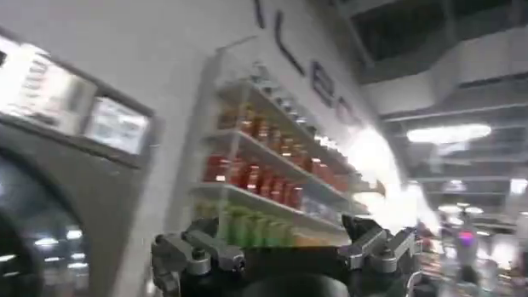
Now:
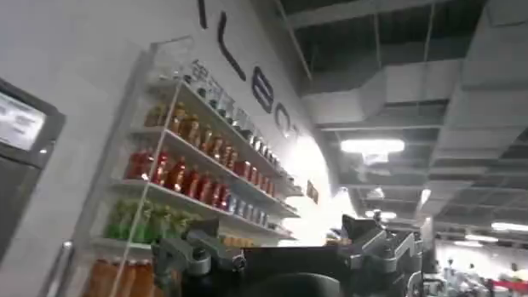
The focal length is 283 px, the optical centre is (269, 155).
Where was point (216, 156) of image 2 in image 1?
[285, 154]
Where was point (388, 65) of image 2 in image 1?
[464, 40]
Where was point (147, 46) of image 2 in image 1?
[212, 52]
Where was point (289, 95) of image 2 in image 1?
[349, 86]
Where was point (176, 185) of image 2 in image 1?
[250, 186]
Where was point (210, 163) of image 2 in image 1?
[281, 163]
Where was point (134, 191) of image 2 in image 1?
[213, 193]
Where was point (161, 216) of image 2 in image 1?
[237, 217]
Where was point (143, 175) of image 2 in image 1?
[219, 177]
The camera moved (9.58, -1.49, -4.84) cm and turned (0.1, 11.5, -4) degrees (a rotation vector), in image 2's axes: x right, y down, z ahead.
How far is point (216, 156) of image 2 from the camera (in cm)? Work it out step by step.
Same point in image 1: (285, 154)
Lens distortion: small
Without the rotation = (285, 154) rotated by (-0.1, -11.5, 4) degrees = (228, 154)
Parallax in x = 228 - 216 = 12 px
Pixels from centre = 228 - 269 = -41 px
Depth = (focal length * move right - pixels from centre * move ahead) / parallax = (283 * 9.58 - (-41) * (-4.84)) / 12 = (2711.14 - 198.44) / 12 = 2512.7 / 12 = 209.4 cm
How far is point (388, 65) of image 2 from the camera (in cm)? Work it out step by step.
Same point in image 1: (464, 40)
Lens distortion: small
Without the rotation = (464, 40) rotated by (-0.1, -11.5, 4) degrees = (396, 63)
Parallax in x = 396 - 388 = 8 px, too small to triangulate
Estimated depth: about 416.0 cm
